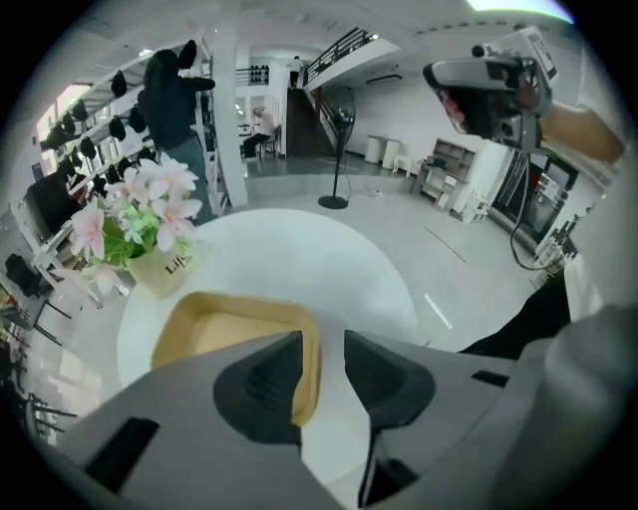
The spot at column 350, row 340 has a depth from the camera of 97mm.
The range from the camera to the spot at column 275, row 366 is 73mm.
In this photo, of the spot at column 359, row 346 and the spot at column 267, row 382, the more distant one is the spot at column 359, row 346.
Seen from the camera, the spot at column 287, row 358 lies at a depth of 83mm.
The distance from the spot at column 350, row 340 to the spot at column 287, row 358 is 44mm.
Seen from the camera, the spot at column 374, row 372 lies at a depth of 74mm.
